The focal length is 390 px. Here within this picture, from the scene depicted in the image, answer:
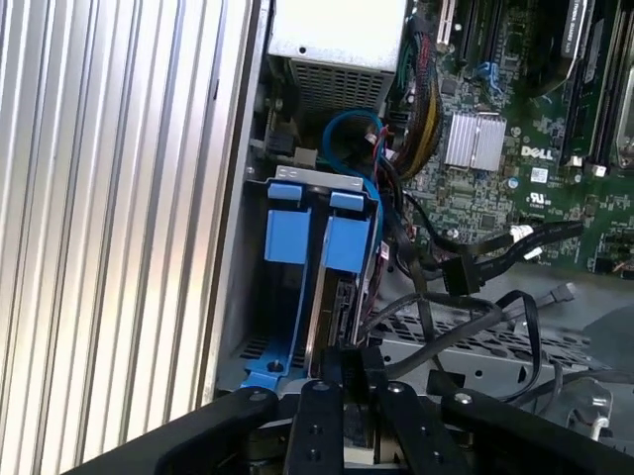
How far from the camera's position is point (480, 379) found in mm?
255

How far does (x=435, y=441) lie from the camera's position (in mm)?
81

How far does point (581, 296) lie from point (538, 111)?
0.532 feet

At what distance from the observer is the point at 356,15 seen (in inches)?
7.20

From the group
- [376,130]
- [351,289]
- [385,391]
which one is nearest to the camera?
[385,391]

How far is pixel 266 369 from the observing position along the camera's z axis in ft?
0.747

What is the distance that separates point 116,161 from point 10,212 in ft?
0.372

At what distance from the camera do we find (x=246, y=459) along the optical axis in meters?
0.100

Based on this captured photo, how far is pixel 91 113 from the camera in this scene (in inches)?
13.97

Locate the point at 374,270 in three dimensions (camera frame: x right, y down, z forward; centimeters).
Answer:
(3.9, 2.0, 27.0)

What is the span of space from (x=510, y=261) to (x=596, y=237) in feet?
0.741

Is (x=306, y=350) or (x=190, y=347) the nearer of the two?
(x=306, y=350)

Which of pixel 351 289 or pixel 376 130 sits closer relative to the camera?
pixel 351 289

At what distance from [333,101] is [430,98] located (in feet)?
0.203

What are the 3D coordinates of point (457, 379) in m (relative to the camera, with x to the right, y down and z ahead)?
(0.091, 0.090, 0.255)

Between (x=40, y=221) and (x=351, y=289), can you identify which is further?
(x=40, y=221)

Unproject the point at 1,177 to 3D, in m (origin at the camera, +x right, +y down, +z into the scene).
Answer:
(-0.296, -0.060, 0.362)

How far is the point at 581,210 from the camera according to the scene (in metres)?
0.324

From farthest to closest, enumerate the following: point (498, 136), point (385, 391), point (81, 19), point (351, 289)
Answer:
point (81, 19)
point (498, 136)
point (351, 289)
point (385, 391)

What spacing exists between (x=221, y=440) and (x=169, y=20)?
374 millimetres

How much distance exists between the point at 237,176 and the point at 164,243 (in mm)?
205

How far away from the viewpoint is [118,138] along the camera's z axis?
1.166 feet

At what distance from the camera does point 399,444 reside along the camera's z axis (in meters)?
0.085
